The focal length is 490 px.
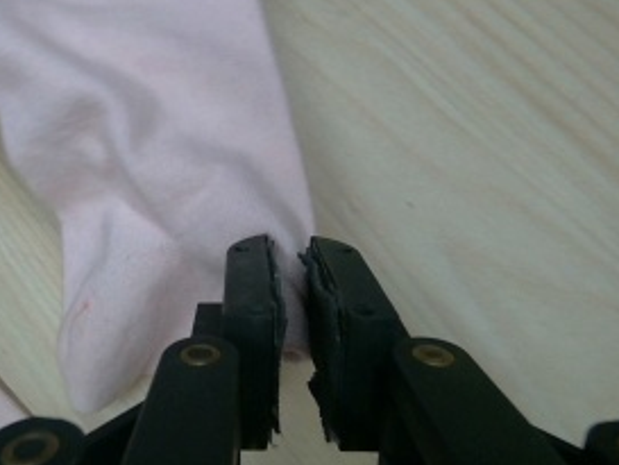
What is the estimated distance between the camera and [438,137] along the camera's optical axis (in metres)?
0.159

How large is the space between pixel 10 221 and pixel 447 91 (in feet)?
0.469

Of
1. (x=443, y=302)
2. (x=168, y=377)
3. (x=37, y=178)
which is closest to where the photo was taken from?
(x=168, y=377)

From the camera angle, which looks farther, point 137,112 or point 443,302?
point 443,302

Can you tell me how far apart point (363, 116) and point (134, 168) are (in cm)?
7.6

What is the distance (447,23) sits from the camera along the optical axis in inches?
6.50

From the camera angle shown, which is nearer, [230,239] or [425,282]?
[230,239]

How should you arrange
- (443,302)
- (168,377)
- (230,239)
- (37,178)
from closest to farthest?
(168,377) < (230,239) < (37,178) < (443,302)

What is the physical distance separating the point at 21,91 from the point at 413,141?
113 mm

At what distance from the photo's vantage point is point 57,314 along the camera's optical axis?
141 mm

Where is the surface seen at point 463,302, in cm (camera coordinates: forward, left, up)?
(15.2, -4.5, -2.1)

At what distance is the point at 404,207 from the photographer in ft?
0.507

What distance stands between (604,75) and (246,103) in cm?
11.6

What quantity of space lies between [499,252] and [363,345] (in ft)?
0.302

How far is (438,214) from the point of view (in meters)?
0.155

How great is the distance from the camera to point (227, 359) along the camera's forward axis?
6.9 cm

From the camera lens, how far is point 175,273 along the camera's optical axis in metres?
0.106

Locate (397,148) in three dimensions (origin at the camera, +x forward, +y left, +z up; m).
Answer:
(0.157, -0.027, 0.026)

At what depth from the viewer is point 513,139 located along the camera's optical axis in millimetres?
161

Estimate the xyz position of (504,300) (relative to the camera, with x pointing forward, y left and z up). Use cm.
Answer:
(15.3, -5.7, -2.0)

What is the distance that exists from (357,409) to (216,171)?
5.8cm

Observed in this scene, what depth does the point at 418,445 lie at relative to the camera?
0.205 feet

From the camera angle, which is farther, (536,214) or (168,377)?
(536,214)
